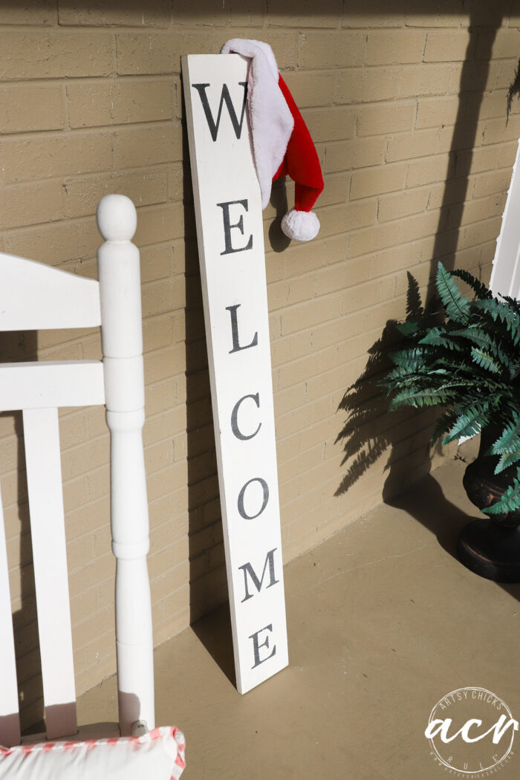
Regardless of distance from the camera, is the santa hat at (279, 138) or the white painted post at (125, 456) bigger?
a: the white painted post
b: the santa hat
a
